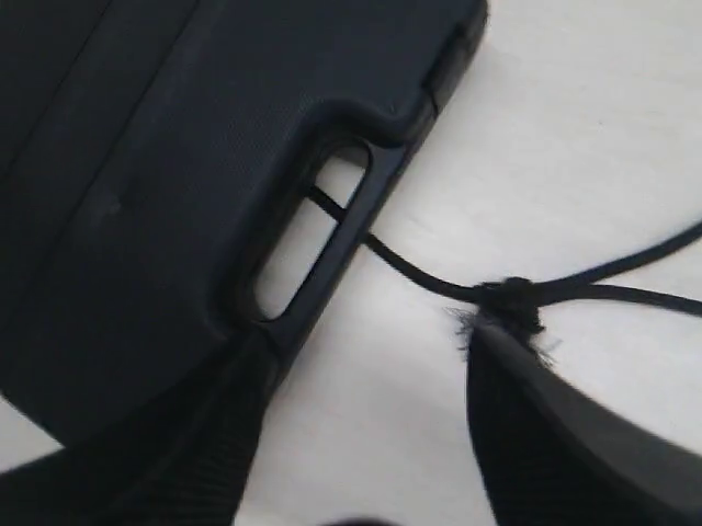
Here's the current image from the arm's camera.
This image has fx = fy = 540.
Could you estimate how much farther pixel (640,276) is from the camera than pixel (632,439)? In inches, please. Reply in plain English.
Pixel (640,276) is farther by 7 inches.
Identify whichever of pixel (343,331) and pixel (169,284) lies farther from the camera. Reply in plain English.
It would be pixel (343,331).
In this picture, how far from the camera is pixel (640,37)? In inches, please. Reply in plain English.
Around 11 inches.
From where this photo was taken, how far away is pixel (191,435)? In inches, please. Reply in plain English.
The camera is 3 inches from pixel (191,435).
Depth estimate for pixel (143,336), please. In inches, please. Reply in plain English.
8 inches from the camera.
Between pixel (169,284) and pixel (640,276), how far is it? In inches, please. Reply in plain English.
Straight line: 8 inches.
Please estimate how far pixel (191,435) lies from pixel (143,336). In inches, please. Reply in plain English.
Around 6 inches.
